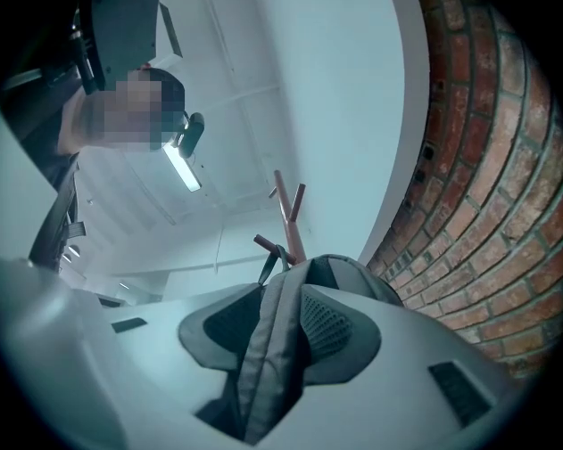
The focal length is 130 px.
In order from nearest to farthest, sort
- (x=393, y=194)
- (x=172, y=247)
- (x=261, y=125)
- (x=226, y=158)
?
(x=393, y=194) < (x=261, y=125) < (x=226, y=158) < (x=172, y=247)

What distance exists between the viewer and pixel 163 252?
6.914 feet

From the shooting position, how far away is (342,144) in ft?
1.53

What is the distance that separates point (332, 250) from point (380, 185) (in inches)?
30.85

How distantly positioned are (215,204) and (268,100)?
6.287 feet

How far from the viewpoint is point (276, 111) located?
1.35 m

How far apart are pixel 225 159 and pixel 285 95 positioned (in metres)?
1.24

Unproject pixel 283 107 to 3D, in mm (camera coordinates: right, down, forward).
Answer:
(22, -1367, 1266)

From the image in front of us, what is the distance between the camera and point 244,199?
7.652ft

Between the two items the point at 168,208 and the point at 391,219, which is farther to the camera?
the point at 168,208

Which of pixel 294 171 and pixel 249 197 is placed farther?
pixel 249 197

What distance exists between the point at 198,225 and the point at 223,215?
553mm

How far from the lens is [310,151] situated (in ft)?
3.03

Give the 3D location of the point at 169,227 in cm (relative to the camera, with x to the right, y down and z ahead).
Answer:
(-258.0, 7.9, 258.7)

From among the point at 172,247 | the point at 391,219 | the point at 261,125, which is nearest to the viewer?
the point at 391,219

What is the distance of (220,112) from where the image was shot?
1.31 meters

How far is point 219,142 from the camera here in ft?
5.27

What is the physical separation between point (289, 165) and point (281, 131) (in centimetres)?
50.2

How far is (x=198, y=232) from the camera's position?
2313 mm

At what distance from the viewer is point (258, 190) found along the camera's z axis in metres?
2.26

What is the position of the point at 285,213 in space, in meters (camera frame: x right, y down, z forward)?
(0.012, -0.030, 0.352)

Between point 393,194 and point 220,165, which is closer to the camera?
point 393,194

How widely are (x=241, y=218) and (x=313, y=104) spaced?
81.01 inches
